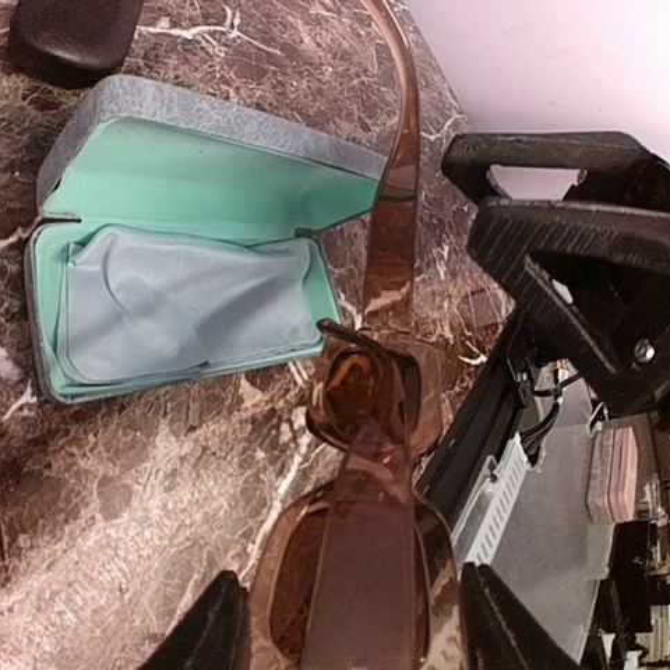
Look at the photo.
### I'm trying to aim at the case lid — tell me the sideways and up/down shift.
left: 6.9 centimeters / up: 8.6 centimeters

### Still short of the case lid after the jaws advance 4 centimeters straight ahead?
yes

